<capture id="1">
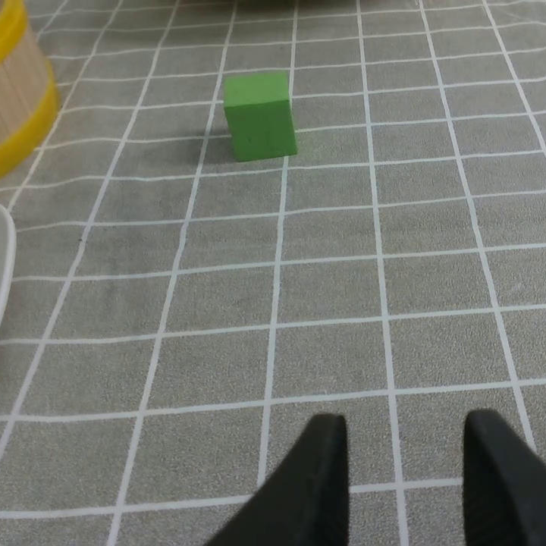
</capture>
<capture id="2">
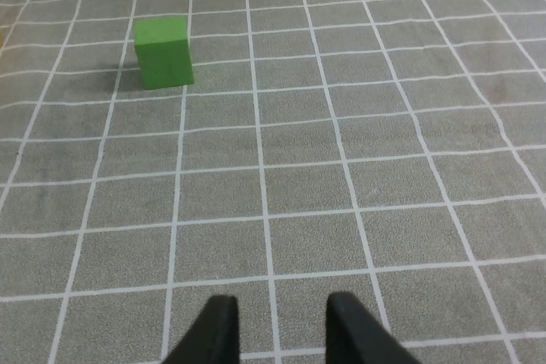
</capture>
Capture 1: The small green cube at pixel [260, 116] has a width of 3.3 centimetres.
